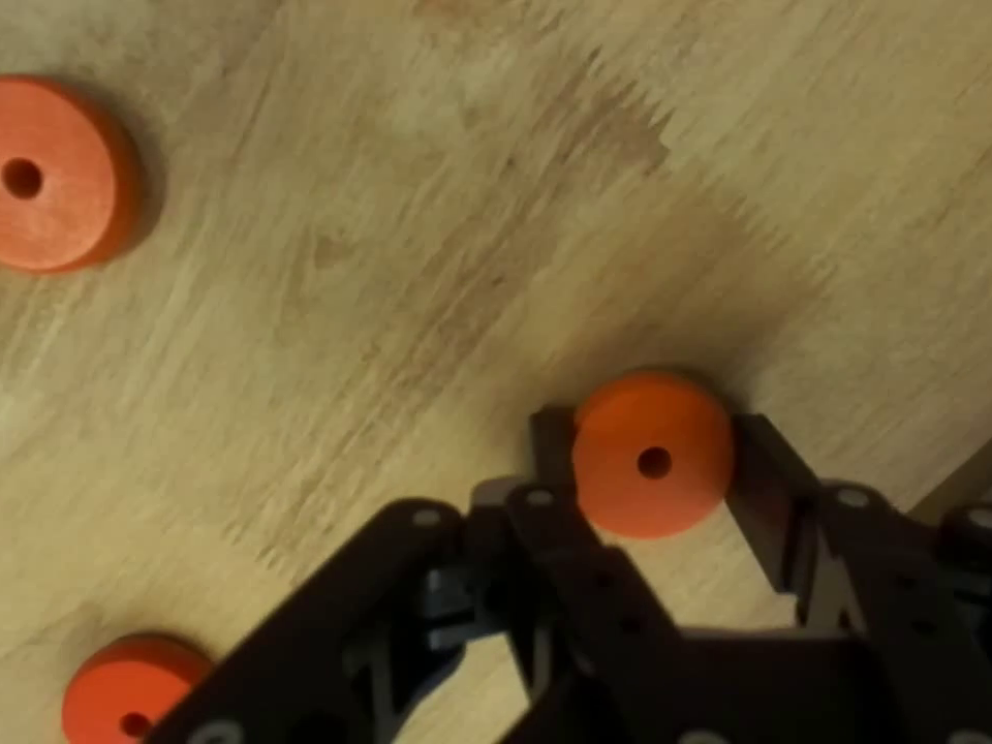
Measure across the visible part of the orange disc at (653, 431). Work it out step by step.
Actual span ≈ 3.7 cm
Edges: (653, 369), (653, 539)
Span in the image = 539 − 369 = 170 px
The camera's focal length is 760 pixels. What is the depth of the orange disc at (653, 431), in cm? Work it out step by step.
Distance from the camera = focal length × actual span / span in the image = 760 × 3.7 / 170 = 16.5 cm
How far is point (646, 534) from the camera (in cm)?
16.2
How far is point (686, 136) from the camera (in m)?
0.15
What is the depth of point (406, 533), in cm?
11.3
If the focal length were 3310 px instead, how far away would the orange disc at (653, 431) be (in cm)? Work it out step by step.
Distance from the camera = focal length × actual span / span in the image = 3310 × 3.7 / 170 = 72.0 cm
